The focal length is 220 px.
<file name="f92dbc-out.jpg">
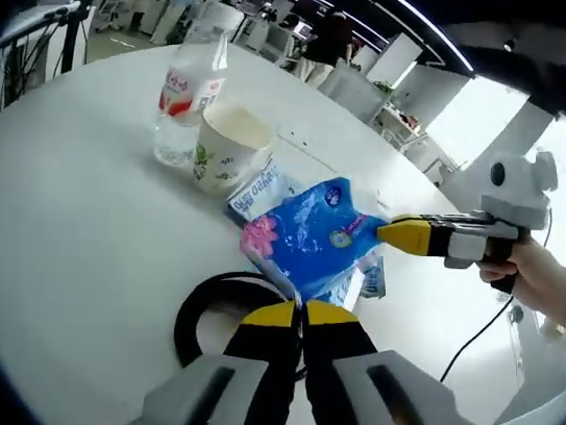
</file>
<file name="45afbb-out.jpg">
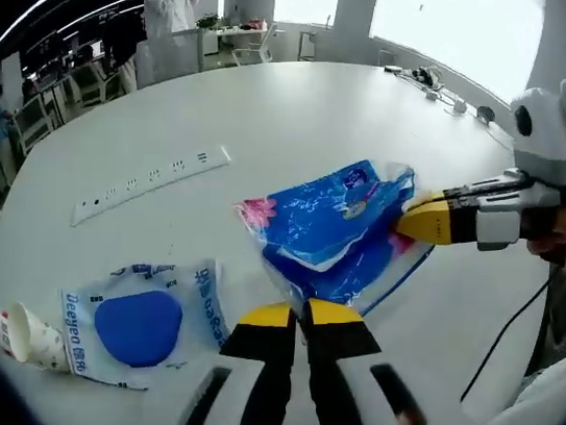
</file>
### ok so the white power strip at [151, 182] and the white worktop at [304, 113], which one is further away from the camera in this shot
the white worktop

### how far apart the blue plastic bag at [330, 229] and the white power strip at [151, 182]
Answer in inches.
11.0 inches

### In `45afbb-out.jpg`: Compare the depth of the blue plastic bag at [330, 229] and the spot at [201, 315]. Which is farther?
the spot at [201, 315]

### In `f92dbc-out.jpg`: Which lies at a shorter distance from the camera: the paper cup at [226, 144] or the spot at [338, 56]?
the paper cup at [226, 144]

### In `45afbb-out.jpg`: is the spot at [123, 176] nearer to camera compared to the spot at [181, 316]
no

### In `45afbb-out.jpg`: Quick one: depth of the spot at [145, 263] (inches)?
8.3 inches

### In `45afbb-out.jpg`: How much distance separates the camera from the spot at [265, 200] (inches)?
6.5 inches

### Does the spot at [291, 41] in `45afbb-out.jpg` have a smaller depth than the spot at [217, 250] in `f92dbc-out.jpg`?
no

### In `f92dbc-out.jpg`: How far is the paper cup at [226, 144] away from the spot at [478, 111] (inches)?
162.9 inches

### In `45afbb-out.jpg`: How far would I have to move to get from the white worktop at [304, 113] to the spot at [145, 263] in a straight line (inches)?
16.5 inches

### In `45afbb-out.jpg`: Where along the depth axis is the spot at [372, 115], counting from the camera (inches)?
19.1 inches

